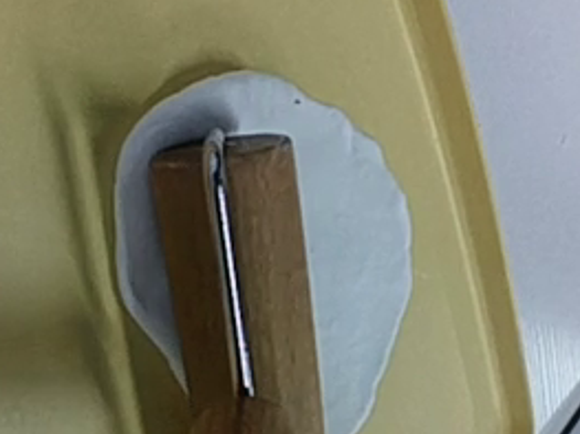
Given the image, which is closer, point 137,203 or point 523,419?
point 137,203

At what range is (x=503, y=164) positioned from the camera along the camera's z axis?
0.907 feet

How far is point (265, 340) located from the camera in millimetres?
139

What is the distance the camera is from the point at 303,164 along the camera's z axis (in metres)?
0.180

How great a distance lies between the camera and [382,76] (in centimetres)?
21.6

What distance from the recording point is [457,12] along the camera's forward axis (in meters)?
0.243

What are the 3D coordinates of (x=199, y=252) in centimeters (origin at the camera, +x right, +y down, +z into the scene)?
(-1.7, 0.6, 13.8)

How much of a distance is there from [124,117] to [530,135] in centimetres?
18.5

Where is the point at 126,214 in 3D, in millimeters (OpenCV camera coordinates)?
(-34, -1, 155)

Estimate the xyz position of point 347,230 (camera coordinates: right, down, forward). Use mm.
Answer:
(15, 3, 192)

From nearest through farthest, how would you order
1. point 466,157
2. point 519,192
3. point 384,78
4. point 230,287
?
point 230,287 → point 384,78 → point 466,157 → point 519,192

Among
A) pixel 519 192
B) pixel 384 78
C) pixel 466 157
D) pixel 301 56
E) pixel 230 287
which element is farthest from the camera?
pixel 519 192

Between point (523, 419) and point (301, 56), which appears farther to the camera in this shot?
point (523, 419)

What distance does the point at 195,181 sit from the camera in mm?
137

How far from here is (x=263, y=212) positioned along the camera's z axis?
14.3cm

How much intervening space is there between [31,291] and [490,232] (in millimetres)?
170

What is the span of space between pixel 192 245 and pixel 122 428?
5.5 cm

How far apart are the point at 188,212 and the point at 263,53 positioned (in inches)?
2.40

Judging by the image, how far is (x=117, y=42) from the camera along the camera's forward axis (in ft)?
0.506

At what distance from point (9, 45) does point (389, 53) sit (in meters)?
0.116

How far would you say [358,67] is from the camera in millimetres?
208

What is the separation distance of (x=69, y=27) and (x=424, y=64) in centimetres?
12.0
